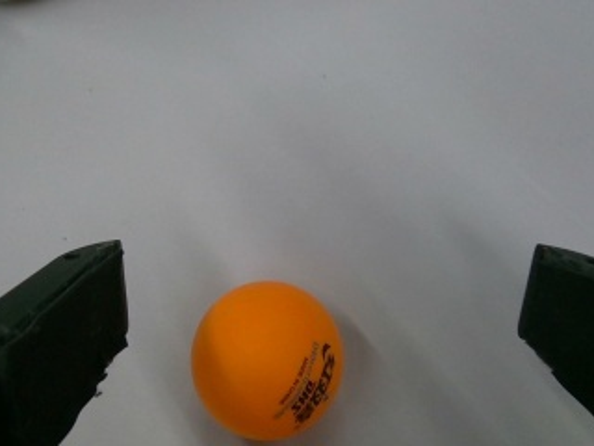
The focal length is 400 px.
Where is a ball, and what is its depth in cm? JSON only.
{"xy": [266, 361], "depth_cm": 9.1}
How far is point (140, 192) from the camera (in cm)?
15.3
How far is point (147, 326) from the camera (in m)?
0.130
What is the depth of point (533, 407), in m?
0.116
